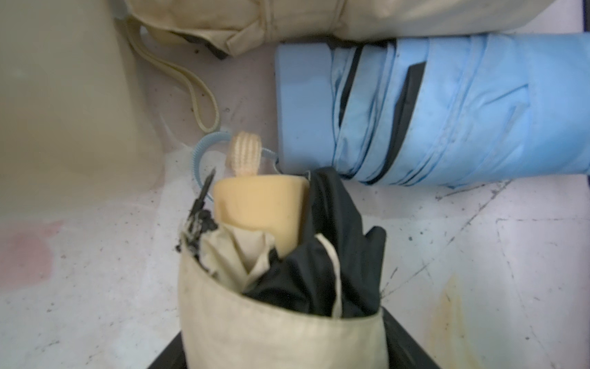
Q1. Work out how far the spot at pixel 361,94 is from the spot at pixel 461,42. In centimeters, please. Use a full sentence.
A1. The spot at pixel 361,94 and the spot at pixel 461,42 are 4.5 cm apart.

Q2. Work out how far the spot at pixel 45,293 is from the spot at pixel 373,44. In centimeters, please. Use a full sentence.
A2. The spot at pixel 45,293 and the spot at pixel 373,44 are 17.7 cm apart.

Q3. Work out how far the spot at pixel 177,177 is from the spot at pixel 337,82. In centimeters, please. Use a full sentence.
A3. The spot at pixel 177,177 and the spot at pixel 337,82 are 8.4 cm apart.

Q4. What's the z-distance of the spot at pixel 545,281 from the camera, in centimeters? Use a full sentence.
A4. The spot at pixel 545,281 sits 13.8 cm from the camera.

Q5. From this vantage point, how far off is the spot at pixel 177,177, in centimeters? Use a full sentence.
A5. The depth at the spot at pixel 177,177 is 11.1 cm.

